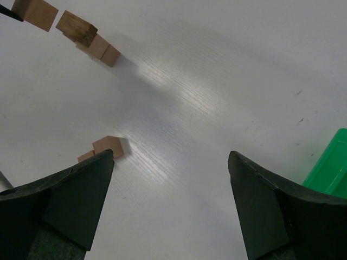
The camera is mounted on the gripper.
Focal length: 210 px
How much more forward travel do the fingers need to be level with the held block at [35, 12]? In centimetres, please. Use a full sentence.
The forward offset of the held block at [35, 12] from the gripper's fingertips along the tool axis is 17 centimetres.
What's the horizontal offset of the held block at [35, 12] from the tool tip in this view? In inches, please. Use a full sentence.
To line the gripper up with the held block at [35, 12], it needs to move 6 inches left.
